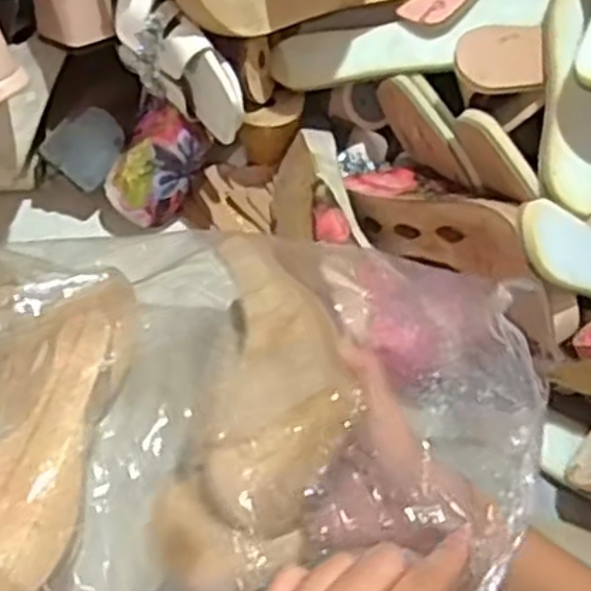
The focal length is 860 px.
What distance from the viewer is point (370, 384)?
0.48 m

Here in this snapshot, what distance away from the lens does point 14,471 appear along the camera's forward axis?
48.6cm

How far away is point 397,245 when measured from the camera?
66.0 cm

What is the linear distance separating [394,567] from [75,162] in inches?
18.42

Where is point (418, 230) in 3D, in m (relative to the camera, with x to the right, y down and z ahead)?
(0.092, -0.049, 0.642)

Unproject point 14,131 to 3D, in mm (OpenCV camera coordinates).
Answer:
(-217, -127, 662)

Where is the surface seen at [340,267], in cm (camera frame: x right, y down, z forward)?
(3.2, -2.1, 61.3)

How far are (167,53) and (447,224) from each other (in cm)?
23.6

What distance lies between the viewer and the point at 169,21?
1.973 ft

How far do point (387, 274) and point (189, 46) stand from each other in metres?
0.22

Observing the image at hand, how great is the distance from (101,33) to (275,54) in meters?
0.14

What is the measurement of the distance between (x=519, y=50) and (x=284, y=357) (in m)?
0.31

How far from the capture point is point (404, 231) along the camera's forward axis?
65.1cm

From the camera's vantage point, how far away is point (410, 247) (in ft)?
2.16

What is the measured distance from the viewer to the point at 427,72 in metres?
0.66

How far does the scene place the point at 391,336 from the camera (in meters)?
0.60

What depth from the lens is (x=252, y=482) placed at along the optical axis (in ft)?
1.31
